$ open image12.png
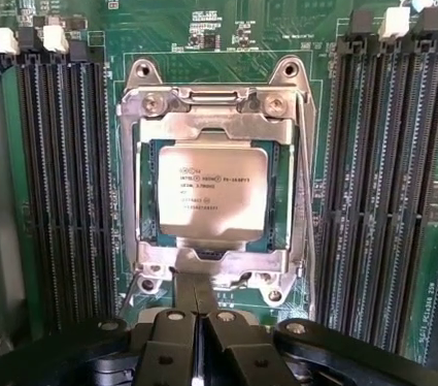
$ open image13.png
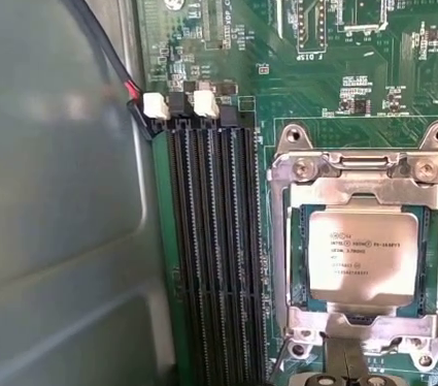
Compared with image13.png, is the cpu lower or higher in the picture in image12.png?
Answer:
Higher.
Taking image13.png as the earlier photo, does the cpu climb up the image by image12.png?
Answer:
Yes.
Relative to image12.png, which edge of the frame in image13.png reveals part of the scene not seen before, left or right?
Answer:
Left.
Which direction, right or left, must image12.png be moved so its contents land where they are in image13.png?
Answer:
Right.
